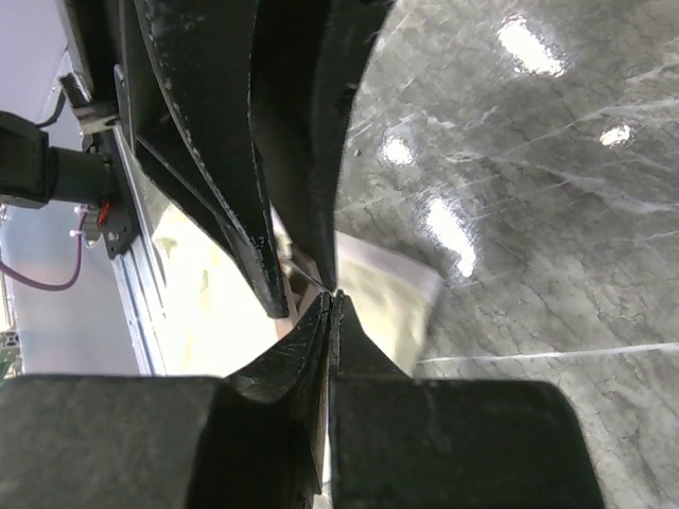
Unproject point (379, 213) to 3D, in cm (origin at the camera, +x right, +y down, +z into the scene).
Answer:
(2.0, -2.4, 26.6)

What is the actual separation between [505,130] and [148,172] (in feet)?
0.566

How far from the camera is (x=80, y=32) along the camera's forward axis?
0.106 meters

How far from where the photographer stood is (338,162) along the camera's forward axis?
0.131 meters

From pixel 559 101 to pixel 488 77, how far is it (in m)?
0.041

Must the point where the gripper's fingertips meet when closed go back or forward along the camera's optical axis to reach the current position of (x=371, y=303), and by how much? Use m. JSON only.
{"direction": "forward", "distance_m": 0.114}

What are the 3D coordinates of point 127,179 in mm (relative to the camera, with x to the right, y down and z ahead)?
(-264, -87, 497)

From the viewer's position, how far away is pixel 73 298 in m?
0.594

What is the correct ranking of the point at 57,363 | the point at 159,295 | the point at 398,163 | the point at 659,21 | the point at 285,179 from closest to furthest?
the point at 285,179
the point at 659,21
the point at 398,163
the point at 159,295
the point at 57,363

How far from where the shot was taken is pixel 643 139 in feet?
0.589

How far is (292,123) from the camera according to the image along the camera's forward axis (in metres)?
0.120

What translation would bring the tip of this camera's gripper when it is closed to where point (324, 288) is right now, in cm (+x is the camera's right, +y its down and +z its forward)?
(-0.3, -0.5, 0.6)

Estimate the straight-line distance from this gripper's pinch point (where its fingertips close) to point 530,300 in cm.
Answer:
11.2

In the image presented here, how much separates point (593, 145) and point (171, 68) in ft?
0.610

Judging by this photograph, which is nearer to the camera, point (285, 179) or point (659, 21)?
point (285, 179)

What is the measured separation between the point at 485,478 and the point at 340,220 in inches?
10.25

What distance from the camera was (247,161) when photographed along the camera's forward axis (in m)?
0.111

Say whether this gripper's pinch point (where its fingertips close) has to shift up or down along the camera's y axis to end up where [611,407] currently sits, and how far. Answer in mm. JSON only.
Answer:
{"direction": "down", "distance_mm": 51}

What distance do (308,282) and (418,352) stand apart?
0.379ft

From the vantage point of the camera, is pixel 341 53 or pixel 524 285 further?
pixel 524 285

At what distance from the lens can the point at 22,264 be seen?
0.777m

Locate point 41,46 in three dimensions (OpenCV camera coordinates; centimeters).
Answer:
(-47.1, -31.7, 63.6)

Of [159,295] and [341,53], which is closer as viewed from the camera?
[341,53]

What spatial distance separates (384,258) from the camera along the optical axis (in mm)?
262

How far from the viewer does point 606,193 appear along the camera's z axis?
18.8 centimetres

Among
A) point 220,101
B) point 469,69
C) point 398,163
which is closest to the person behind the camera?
point 220,101

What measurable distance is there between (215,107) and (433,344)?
0.186m
